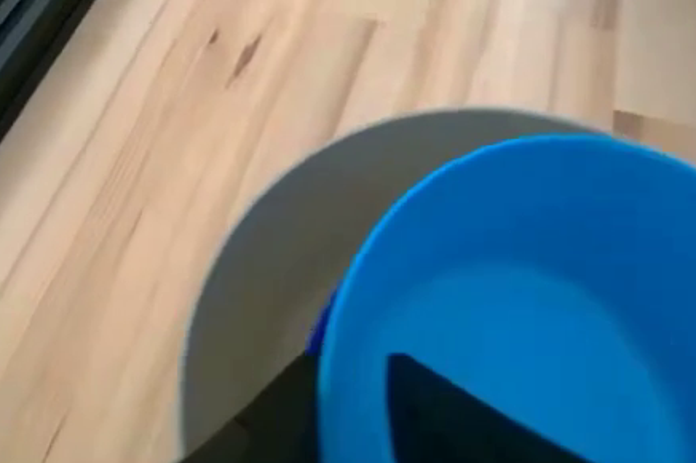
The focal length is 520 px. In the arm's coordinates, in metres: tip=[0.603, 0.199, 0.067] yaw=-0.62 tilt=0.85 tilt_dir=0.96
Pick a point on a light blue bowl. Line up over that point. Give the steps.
Light blue bowl: at (572, 272)
Where the gripper would land: (343, 443)
Gap right in the image ≈ 0.058 m
Gap up in the image ≈ 0.031 m
Image right, in the arm's axes = (cos(yaw), sin(yaw)) = (cos(-0.62), sin(-0.62)) = (0.814, -0.581)
Image up, in the arm's axes = (-sin(yaw), cos(yaw)) = (0.581, 0.814)
Move = gap right × image right + gap up × image up = 0.058 × (0.814, -0.581) + 0.031 × (0.581, 0.814) = (0.065, -0.008) m
Goal = tip + move = (0.603, 0.199) + (0.065, -0.008) = (0.668, 0.191) m
Distance to move = √(0.065² + (-0.008)²) = 0.065 m
Lined up already (within 0.02 m)? 0.065 ≥ 0.02, so no
